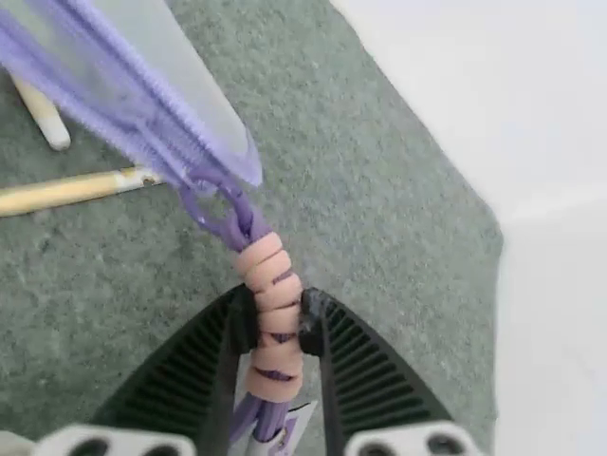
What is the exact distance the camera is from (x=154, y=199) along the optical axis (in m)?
0.270

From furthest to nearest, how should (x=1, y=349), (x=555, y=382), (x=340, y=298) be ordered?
(x=555, y=382)
(x=340, y=298)
(x=1, y=349)

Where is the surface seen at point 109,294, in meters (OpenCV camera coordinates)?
(-0.112, 0.037, 0.237)

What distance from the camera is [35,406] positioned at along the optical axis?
20.0 cm

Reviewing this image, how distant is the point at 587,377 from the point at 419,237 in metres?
0.242

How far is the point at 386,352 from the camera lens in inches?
4.04

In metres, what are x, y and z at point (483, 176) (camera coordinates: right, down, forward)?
(0.250, -0.077, 0.631)

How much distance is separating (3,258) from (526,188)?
63.0 cm

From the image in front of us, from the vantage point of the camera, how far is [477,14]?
45.5 cm

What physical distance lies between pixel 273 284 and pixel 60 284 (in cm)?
15.2

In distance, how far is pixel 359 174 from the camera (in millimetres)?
443

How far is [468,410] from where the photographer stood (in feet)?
1.561

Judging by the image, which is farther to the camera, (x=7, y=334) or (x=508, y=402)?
(x=508, y=402)

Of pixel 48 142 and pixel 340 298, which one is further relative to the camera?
pixel 340 298

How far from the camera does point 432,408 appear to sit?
86mm

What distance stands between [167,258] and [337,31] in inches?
13.35

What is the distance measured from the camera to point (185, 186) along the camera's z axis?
0.447 feet

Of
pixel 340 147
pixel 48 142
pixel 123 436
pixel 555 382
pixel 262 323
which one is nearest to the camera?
pixel 123 436

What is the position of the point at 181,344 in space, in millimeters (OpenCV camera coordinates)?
(-30, 27, 99)

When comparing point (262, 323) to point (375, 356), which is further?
point (262, 323)

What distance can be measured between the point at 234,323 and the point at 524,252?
0.623 m

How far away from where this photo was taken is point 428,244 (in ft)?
1.671

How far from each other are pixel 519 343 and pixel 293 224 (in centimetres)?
37.8
